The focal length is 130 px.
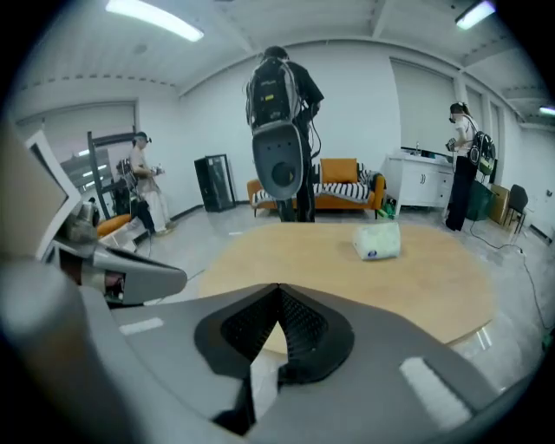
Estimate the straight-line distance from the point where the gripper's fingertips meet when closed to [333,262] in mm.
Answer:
319

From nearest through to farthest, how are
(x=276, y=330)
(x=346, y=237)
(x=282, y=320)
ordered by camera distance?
1. (x=282, y=320)
2. (x=276, y=330)
3. (x=346, y=237)

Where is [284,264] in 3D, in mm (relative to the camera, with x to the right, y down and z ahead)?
(17, 135, 390)

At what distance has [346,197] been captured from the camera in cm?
139.6

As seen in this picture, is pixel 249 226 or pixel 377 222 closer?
pixel 377 222

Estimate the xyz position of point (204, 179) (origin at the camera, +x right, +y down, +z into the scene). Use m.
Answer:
(-1.434, -0.783, 2.242)

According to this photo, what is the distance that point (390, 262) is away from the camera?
0.315 meters

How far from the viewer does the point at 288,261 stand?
39.8 centimetres

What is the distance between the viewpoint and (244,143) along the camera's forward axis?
6.938 ft

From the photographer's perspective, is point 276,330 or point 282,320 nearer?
point 282,320

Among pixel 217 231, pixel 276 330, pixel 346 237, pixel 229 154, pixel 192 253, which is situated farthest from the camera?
pixel 229 154

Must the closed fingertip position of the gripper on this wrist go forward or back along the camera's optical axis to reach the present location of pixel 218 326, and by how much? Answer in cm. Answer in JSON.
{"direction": "back", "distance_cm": 5.8}

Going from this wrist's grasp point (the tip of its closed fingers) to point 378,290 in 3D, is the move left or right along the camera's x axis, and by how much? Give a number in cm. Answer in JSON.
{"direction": "right", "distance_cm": 24.6}

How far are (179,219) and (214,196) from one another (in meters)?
0.915

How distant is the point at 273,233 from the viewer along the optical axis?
56.4 cm

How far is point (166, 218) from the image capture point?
2.087m

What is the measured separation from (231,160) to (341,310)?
272.7 centimetres

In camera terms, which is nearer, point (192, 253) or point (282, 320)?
point (282, 320)

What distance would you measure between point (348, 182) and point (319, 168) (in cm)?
47.1

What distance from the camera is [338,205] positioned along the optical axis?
149.2 cm

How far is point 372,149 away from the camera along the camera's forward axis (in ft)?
5.222

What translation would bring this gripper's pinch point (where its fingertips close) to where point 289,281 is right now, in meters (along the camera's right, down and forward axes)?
(0.033, 0.110, 0.222)

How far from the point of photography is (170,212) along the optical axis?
224.9cm

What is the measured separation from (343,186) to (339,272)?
1370 mm

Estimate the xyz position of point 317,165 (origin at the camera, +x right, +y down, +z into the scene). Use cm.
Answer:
(58.3, -83.3, 186.0)

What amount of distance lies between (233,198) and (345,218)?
211.0cm

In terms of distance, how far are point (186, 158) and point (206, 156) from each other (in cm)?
92.7
